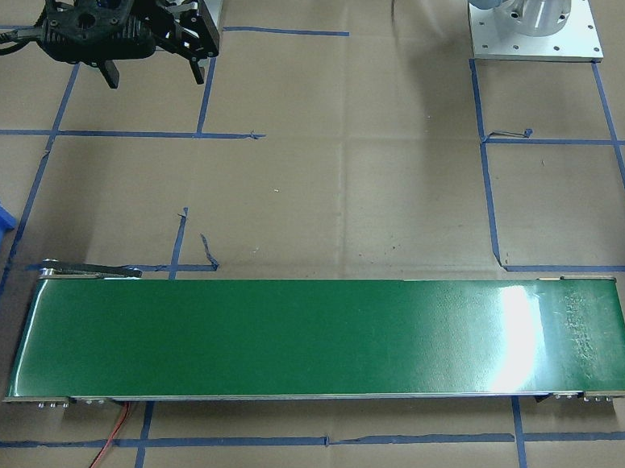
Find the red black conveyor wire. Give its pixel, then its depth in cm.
(125, 407), 73.3 cm
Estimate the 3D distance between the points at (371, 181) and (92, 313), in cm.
44.6
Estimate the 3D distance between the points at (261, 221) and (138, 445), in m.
0.346
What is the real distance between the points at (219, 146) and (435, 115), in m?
0.379
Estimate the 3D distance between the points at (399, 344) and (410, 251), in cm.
17.3
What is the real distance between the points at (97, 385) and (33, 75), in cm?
60.9
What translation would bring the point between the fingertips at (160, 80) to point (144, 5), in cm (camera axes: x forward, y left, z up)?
-12.4, -3.6, 4.4
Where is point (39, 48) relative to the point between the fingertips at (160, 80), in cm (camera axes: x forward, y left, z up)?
-17.4, 2.6, -0.7
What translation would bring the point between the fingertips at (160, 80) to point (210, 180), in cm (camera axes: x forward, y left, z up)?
29.6, 3.8, -10.8
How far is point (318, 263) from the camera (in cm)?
85.5
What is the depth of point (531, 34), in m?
1.096
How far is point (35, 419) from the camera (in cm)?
72.6
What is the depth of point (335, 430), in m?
0.741
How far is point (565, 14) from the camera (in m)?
1.102
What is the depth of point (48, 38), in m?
0.443
